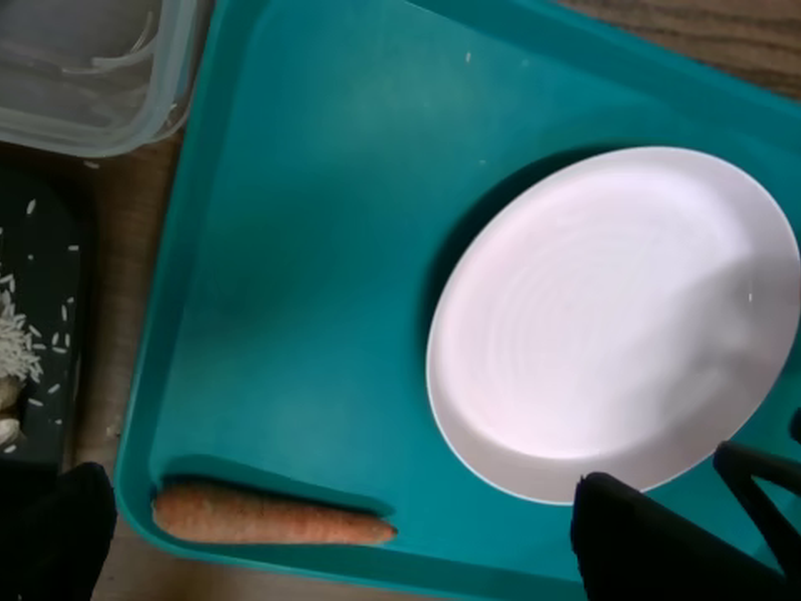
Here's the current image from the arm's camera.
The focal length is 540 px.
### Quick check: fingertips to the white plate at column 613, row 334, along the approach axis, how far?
17.2 centimeters.

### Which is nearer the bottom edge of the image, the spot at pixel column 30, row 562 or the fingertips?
The spot at pixel column 30, row 562.

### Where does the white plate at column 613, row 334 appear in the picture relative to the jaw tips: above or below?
Above.

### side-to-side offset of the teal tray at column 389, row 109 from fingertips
Right 1.9 centimeters.

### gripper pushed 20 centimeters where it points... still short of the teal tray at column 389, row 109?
No.

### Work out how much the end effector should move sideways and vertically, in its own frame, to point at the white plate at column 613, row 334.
Right 13.8 centimeters and down 6.5 centimeters.

